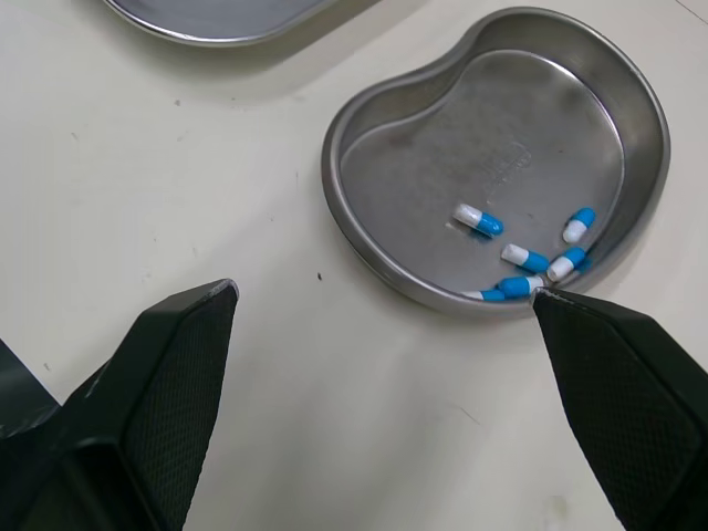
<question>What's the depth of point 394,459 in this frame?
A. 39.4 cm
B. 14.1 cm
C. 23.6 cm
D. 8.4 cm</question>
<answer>B.</answer>
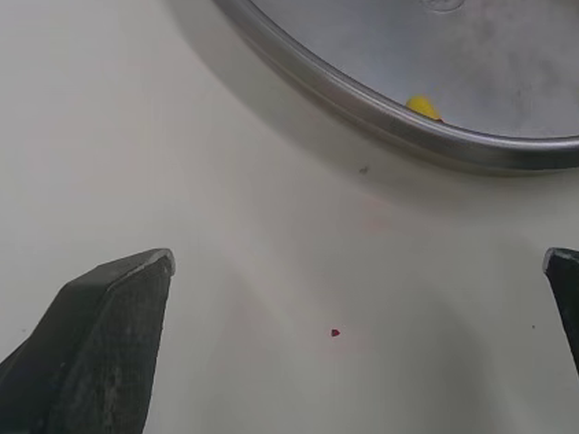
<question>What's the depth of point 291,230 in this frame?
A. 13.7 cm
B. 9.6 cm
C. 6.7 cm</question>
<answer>A.</answer>
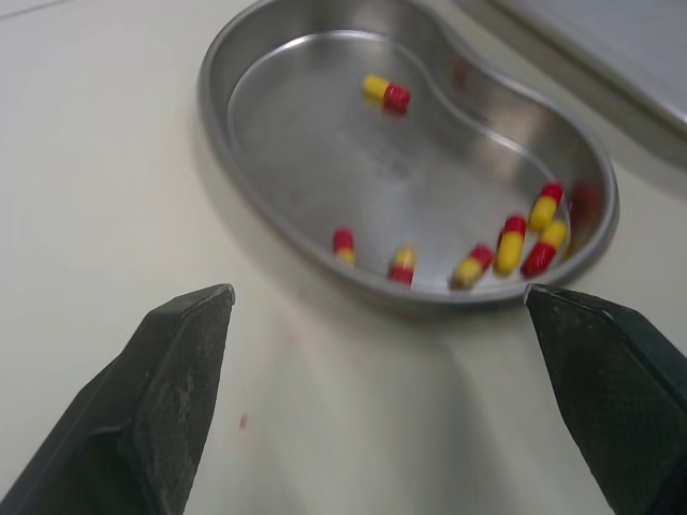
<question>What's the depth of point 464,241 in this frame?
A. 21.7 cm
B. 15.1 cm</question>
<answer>B.</answer>
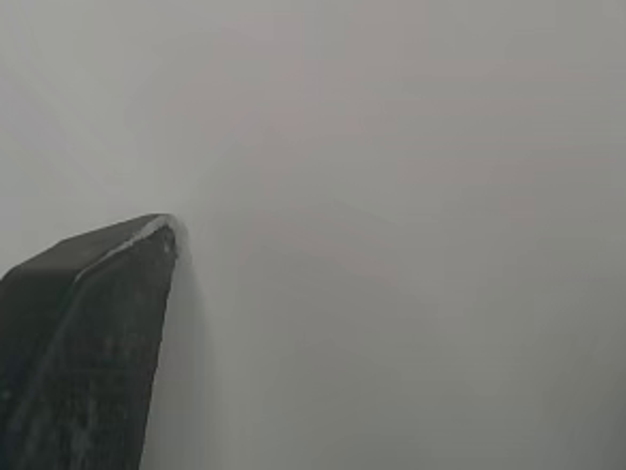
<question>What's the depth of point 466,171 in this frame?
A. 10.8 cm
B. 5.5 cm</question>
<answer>A.</answer>
